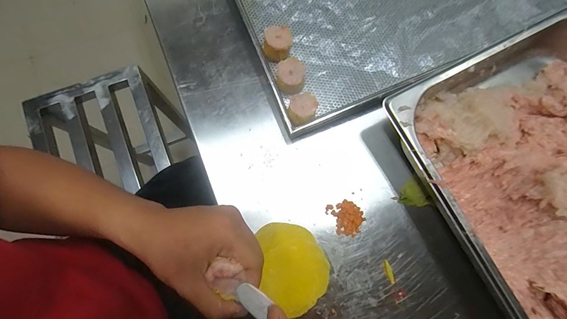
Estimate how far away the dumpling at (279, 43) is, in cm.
40.1
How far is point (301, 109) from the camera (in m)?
0.373
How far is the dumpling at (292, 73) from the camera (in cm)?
39.2
